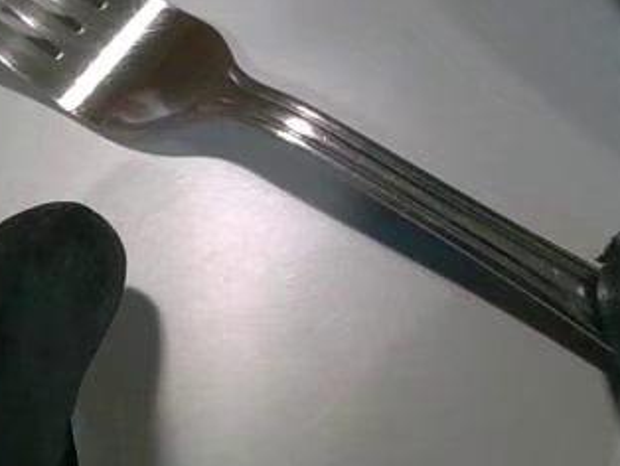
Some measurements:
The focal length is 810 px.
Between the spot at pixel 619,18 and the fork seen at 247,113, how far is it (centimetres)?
5.8
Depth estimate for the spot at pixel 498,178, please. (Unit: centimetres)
11.4
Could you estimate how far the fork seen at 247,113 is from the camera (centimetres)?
10.9
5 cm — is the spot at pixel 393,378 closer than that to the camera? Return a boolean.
false
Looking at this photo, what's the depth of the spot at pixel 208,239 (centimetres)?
11.4
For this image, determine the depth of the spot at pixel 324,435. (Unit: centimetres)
10.5
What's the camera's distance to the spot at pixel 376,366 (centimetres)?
10.7
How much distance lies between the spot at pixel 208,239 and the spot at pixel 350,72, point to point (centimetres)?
3.3
